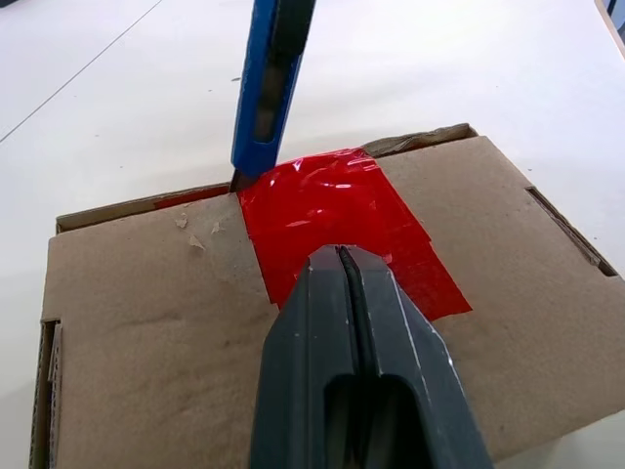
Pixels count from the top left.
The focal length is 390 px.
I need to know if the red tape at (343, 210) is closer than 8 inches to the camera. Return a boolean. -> True
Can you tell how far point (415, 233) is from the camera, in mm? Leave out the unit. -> 115
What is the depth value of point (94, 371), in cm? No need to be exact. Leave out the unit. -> 9
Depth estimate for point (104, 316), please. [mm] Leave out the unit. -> 99
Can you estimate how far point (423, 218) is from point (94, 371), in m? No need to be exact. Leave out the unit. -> 0.10
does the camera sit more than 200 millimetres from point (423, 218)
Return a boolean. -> False
